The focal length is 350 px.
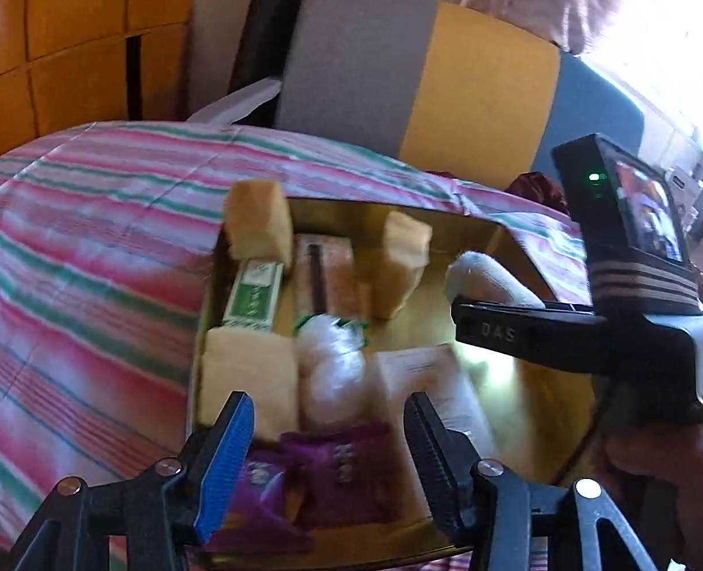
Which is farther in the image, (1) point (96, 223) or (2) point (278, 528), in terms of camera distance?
(1) point (96, 223)

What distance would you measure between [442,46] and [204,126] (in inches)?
27.14

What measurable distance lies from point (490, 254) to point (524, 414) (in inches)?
7.01

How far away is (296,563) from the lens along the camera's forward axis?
14.2 cm

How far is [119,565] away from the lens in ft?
0.374

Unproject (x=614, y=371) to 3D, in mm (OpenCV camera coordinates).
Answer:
(98, 30, 101)

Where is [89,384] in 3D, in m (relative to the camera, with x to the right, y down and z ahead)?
(-0.182, 0.067, 0.188)

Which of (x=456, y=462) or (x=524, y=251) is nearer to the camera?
(x=456, y=462)

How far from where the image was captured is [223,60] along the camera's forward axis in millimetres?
1081

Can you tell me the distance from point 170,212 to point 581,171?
0.368m

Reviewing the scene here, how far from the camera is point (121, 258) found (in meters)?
0.280

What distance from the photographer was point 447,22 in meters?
0.745

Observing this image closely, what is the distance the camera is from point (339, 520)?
155 millimetres

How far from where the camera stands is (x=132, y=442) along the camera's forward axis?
0.171 m

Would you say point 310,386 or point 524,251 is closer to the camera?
point 310,386

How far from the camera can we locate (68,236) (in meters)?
0.285

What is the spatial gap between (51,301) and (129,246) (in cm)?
9.6

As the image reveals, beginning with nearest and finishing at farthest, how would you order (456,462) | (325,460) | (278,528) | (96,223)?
(456,462) → (278,528) → (325,460) → (96,223)

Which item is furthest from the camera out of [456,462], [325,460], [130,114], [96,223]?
[130,114]

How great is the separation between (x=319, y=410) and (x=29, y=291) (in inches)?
11.51

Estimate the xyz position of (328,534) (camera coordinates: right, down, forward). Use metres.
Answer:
(-0.011, 0.139, 0.162)

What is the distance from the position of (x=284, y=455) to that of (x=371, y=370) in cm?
6.8

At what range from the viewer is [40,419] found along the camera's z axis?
6.15 inches
